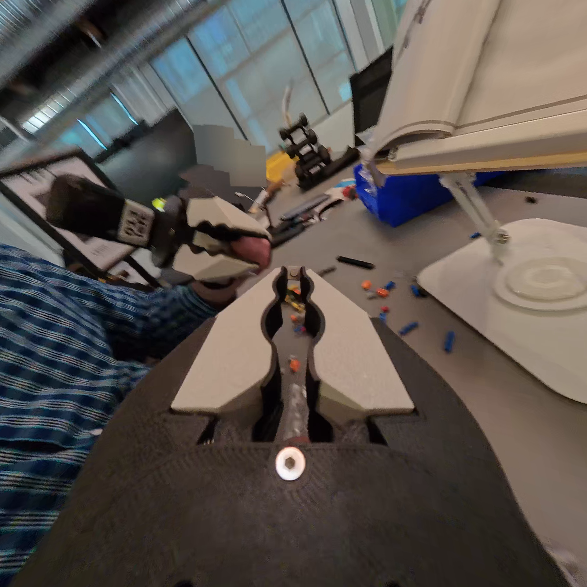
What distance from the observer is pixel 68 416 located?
0.23 metres

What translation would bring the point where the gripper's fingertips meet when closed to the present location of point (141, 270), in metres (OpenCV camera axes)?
(-0.505, -0.061, 0.663)

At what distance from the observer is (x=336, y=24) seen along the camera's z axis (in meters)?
3.95

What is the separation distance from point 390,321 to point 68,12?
3908 mm

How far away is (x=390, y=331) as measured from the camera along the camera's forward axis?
8.9 cm

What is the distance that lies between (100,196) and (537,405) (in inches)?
15.39

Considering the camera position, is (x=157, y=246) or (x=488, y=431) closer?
(x=488, y=431)

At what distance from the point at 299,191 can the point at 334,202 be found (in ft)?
1.84

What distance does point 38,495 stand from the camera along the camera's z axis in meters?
0.19

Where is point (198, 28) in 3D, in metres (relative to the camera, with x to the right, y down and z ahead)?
(-1.452, -4.035, 3.755)

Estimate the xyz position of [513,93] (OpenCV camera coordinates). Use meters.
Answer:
(0.143, -0.130, 0.160)

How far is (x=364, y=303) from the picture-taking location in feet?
1.24

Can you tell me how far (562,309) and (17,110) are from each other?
19.186 ft

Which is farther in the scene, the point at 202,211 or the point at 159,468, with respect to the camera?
the point at 202,211

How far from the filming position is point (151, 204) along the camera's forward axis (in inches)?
132.92

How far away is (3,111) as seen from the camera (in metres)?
3.42

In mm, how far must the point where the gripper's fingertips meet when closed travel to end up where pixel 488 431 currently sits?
200

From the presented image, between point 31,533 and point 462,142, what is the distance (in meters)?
0.43

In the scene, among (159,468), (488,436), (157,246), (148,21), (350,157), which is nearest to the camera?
(159,468)

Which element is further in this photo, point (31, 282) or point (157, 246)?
point (31, 282)

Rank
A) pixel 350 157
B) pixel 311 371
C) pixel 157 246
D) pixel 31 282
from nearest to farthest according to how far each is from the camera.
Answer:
pixel 311 371
pixel 157 246
pixel 31 282
pixel 350 157

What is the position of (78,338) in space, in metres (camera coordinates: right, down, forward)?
(-0.251, 0.053, 0.287)

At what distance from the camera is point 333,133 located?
14.797ft

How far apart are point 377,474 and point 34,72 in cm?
568.3

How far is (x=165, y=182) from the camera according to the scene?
334.0 centimetres

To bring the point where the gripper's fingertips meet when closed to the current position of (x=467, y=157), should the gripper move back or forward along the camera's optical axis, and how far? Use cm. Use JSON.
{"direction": "forward", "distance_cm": 3.7}

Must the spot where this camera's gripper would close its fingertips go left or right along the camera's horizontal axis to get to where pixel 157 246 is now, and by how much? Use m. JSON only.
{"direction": "left", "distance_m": 0.138}
